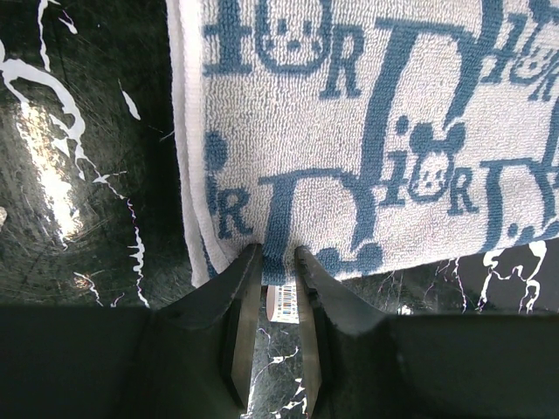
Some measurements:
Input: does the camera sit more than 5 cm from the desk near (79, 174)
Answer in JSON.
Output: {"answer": true}
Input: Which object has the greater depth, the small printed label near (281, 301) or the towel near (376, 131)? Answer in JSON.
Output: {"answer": "small printed label"}
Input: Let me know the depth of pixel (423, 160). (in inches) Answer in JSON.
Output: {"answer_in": 5.9}
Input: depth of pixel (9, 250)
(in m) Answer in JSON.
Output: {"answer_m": 0.122}
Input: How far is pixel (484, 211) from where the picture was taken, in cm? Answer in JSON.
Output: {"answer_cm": 17.0}
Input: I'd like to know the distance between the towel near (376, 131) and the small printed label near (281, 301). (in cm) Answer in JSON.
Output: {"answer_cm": 8.7}
